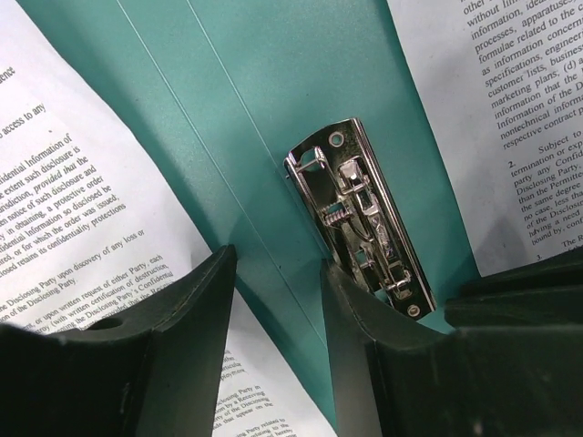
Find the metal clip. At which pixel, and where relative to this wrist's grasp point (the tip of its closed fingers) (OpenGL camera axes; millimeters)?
(360, 214), offset (32, 22, 9)

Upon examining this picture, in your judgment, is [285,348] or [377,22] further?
[285,348]

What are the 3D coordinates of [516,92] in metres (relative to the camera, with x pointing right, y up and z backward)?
(0.082, 0.048, -0.130)

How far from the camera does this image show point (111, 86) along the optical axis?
0.124 metres

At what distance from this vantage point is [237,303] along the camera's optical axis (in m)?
0.158

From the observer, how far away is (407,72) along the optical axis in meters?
0.127

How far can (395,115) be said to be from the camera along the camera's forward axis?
13.2 cm

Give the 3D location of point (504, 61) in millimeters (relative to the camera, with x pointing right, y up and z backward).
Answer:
(75, 58, -126)

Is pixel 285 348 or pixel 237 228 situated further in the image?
pixel 285 348

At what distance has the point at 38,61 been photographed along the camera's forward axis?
0.392 ft

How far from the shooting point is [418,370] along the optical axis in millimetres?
43

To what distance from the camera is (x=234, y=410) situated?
18.0cm

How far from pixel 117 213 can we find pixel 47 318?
6.1 centimetres

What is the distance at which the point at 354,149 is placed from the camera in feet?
0.438

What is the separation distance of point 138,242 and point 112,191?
0.075ft

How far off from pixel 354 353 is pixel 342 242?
0.257 ft

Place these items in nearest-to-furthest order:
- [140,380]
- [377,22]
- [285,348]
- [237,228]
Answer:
[140,380] < [377,22] < [237,228] < [285,348]
